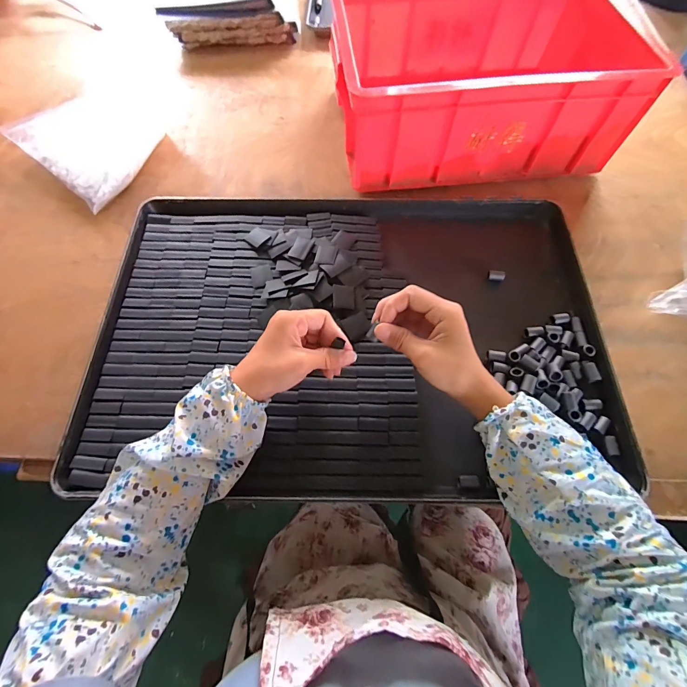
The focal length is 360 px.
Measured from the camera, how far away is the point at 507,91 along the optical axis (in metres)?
0.432

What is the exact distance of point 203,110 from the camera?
64.2 cm

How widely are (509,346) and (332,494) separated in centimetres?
26.5

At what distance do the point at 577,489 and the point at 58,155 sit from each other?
0.789m

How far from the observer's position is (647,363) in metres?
0.436

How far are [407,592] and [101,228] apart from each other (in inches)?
25.30

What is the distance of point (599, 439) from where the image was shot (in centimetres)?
38.7

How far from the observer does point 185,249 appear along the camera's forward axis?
487mm

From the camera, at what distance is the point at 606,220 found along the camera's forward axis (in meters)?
0.521

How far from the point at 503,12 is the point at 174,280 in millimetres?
660

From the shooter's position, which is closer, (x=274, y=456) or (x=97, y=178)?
(x=274, y=456)

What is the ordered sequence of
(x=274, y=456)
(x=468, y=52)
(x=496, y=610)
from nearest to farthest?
(x=274, y=456) < (x=496, y=610) < (x=468, y=52)

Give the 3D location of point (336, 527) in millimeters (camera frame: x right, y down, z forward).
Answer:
(-10, 286, 559)

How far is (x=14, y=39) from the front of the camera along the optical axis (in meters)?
0.719

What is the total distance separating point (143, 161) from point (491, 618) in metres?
0.803

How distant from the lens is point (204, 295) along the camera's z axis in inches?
17.98

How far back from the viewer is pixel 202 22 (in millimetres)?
666

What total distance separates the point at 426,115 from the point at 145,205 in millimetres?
396

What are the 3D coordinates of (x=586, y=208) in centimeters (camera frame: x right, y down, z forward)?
(36.0, -20.0, 53.3)

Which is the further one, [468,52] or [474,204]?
[468,52]

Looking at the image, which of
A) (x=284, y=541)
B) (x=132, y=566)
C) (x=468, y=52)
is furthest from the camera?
(x=468, y=52)

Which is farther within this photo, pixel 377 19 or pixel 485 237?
pixel 377 19

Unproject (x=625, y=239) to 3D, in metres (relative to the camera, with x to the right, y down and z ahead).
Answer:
(0.398, -0.147, 0.506)
